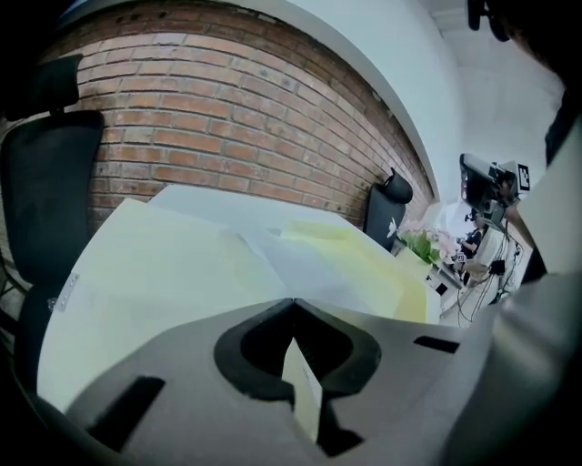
Operator: How far would I have to move to get from the spot at 360,198 to the brick wall at 226,118 in a straight line?
Options: 0.813m | 1.440m
Robot: 0.813m
Operator: How far would I have to move to get from the spot at 362,184 to the spot at 289,138 in a straight line?
Options: 1.054m | 0.521m
Robot: 0.521m
Operator: How far would I have to move to get from the spot at 265,183 to the spot at 260,162 in a straight line?
Options: 0.020m | 0.175m | 0.084m | 0.041m
Robot: 0.084m
Operator: How far would I have to move to get from the spot at 397,174 to the spot at 309,179 in a straight line?
Options: 0.199m | 0.601m | 0.346m | 0.115m
Robot: 0.601m
Operator: Camera-to-spot at 289,138 range?
Options: 0.297m | 0.469m
Robot: 0.469m
Operator: Estimate depth: the spot at 360,198.
Options: 0.376m | 0.804m
Robot: 0.804m
Operator: At what distance from the camera does the brick wall at 226,118 appear?
Options: 0.528m | 0.232m | 0.350m
Robot: 0.350m
Operator: What distance separates the spot at 265,183 from the camera?
Options: 2.507m | 0.887m | 0.528m | 1.492m
Robot: 0.528m
